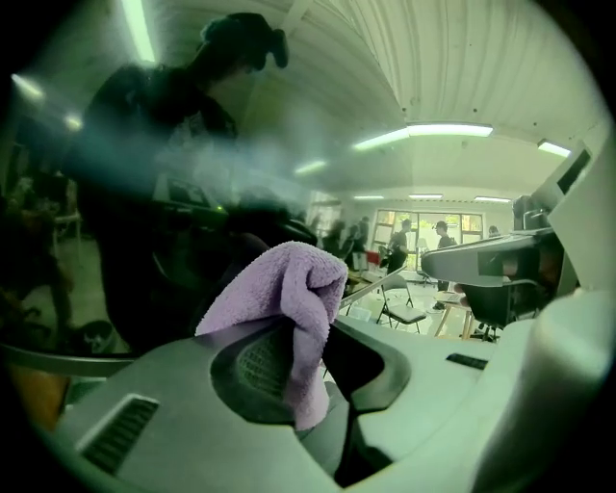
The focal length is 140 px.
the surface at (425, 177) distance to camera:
3.01 m
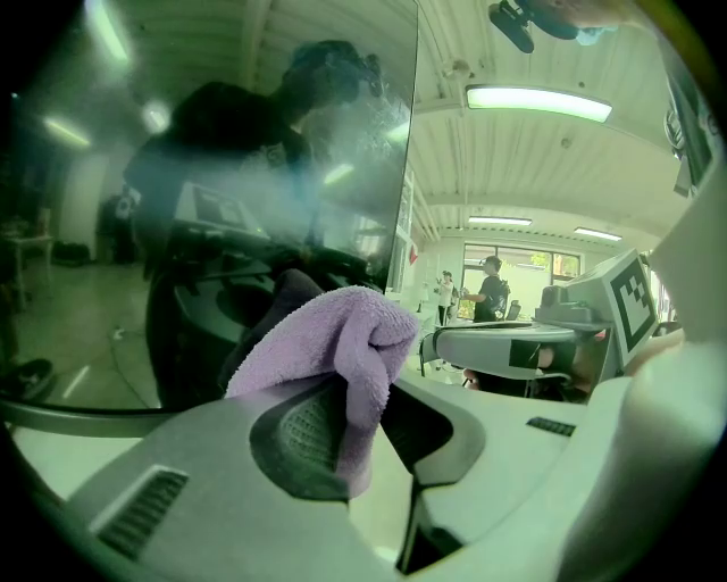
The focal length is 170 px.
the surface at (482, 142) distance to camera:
1.56 m
